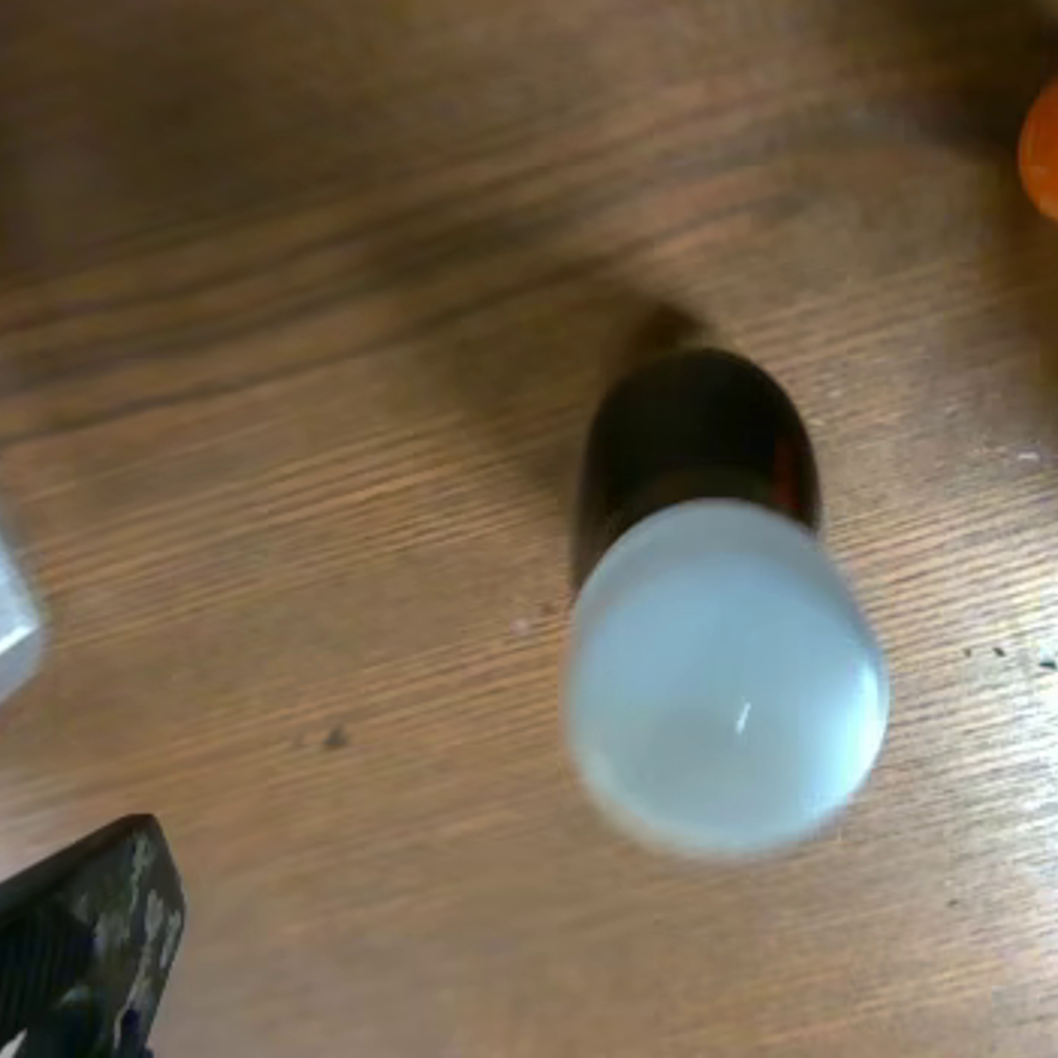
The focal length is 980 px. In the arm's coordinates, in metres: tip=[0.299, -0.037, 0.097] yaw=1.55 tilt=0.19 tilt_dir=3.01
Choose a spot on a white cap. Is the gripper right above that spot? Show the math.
White cap: at (724, 706)
Where the gripper would land: (636, 557)
Gap right in the picture: about 0.007 m
Gap up in the picture: about 0.020 m, ignoring height (the point only appears below the landing spot because of the viewpoint)
Picture right, in the arm's axes = (cos(yaw), sin(yaw)) = (cos(1.55), sin(1.55)) = (0.021, 1.000)
Picture up, in the arm's axes = (-sin(yaw), cos(yaw)) = (-1.000, 0.021)
Move = gap right * picture right + gap up * picture up = 0.007 * (0.021, 1.000) + 0.020 * (-1.000, 0.021) = (-0.020, 0.007) m
New position = tip + move = (0.299, -0.037) + (-0.020, 0.007) = (0.279, -0.030) m
Distance to move = sqrt((-0.020)^2 + 0.007^2) = 0.021 m
Lined up (within 0.02 m)? 0.021 >= 0.02, so no
